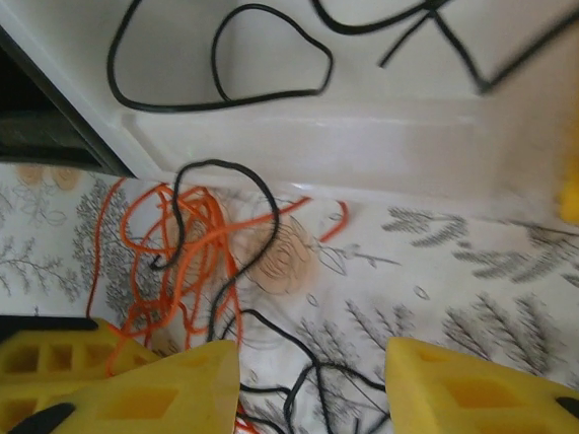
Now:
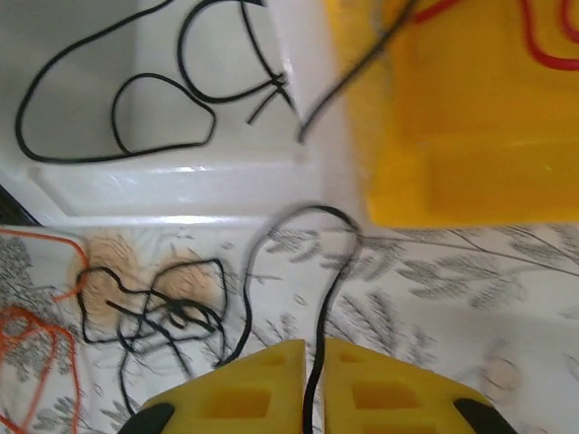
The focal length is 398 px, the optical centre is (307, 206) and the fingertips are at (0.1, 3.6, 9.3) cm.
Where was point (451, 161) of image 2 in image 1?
out of view
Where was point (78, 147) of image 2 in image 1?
[174, 92]
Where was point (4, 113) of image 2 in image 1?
[98, 47]
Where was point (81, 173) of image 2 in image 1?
[177, 124]
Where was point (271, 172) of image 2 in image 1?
[415, 135]
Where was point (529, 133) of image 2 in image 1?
out of view
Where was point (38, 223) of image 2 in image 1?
[134, 176]
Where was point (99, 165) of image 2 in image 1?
[197, 115]
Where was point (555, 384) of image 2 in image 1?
out of view
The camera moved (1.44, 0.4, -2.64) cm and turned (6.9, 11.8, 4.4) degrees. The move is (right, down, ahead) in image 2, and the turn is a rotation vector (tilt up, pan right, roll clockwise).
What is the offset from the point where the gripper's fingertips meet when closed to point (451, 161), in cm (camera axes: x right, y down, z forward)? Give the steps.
In image 1: out of view, so can't triangulate
Depth by eye: about 8.8 cm
Right of the camera = (x - centre x) * depth / focal length = (451 - 307) * 8.8 / 398 = 3.2 cm
Down from the camera = (y - centre y) * depth / focal length = (161 - 206) * 8.8 / 398 = -1.0 cm
From the fingertips = (right, down, depth) - fingertips = (3.2, -1.0, 8.8) - (0.1, 3.6, 9.3) = (3.1, -4.6, -0.5) cm
Would the fingertips close on that exact spot? no
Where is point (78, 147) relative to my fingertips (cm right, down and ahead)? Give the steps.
In image 1: (174, 92)
Lens distortion: small
Corrected for the turn = (174, 92) rotated by (-6.9, -11.8, -4.4) degrees = (72, 148)
Disparity in x = 72 - 78 = -6 px, too small to triangulate
Depth by eye: about 15.0 cm
Right of the camera = (x - centre x) * depth / focal length = (78 - 307) * 15.0 / 398 = -8.6 cm
Down from the camera = (y - centre y) * depth / focal length = (147 - 206) * 15.0 / 398 = -2.2 cm
From the fingertips = (right, down, depth) - fingertips = (-8.6, -2.2, 15.0) - (0.1, 3.6, 9.3) = (-8.7, -5.8, 5.7) cm
Would the fingertips close on that exact spot? no
